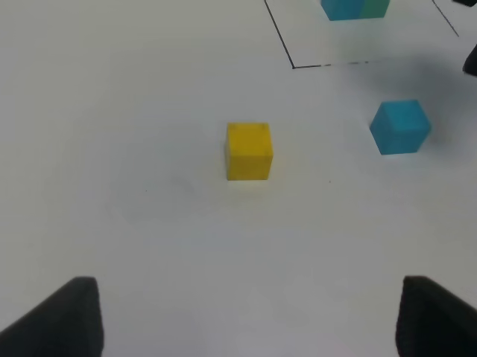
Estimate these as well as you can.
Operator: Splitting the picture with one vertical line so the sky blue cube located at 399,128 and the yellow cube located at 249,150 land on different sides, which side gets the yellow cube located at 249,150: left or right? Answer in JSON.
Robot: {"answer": "left"}
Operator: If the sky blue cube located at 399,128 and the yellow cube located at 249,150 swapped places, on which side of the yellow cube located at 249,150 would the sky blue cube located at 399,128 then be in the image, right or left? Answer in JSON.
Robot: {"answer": "left"}
